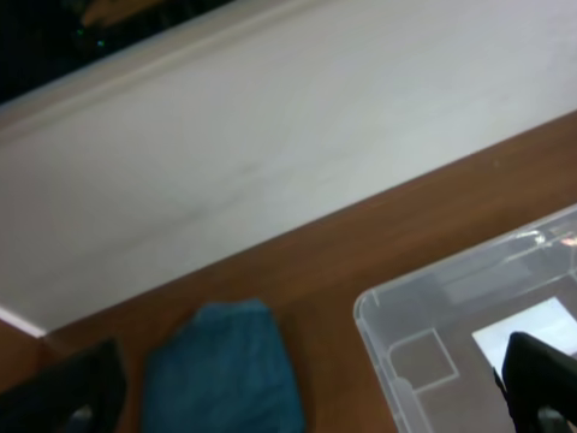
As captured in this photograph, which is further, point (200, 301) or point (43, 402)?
point (200, 301)

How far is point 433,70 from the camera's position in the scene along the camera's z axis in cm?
58.6

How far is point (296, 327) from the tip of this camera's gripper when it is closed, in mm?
547

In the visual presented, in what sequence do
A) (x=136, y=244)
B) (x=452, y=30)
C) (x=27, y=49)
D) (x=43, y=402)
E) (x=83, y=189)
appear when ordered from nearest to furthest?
(x=43, y=402) → (x=27, y=49) → (x=452, y=30) → (x=83, y=189) → (x=136, y=244)

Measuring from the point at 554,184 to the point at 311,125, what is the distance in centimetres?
42.0

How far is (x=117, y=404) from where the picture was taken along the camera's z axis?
9.6 centimetres

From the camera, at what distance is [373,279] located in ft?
2.059

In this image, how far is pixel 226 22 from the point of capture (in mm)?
480

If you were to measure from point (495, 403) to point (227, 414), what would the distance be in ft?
1.116

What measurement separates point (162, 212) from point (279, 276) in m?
0.226

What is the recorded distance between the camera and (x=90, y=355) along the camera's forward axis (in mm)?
85

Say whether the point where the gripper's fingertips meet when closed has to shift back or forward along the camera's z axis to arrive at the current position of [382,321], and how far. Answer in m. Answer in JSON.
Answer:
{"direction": "forward", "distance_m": 0.410}

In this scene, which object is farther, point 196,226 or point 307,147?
point 196,226

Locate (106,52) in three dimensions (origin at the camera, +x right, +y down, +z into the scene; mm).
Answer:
(-218, -197, 484)

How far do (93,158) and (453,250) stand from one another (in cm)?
55.8

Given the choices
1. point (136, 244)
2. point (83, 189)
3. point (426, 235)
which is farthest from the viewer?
point (136, 244)

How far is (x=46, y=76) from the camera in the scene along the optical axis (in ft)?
1.599

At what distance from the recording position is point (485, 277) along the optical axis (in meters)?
0.490

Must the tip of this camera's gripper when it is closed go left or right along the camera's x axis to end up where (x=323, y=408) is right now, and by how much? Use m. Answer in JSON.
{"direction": "right", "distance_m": 0.042}

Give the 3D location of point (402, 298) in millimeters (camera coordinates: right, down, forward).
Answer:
(143, 103, 480)

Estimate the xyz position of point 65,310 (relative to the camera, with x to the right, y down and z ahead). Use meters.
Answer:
(-0.427, 0.182, 0.778)

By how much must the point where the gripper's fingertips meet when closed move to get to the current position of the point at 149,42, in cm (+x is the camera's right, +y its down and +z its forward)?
(-17.3, -24.3, 38.7)

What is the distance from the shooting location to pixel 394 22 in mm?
523

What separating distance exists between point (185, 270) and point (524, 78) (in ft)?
2.300

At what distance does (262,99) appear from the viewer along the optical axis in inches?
22.07

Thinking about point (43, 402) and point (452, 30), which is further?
point (452, 30)

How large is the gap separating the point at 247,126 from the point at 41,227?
359mm
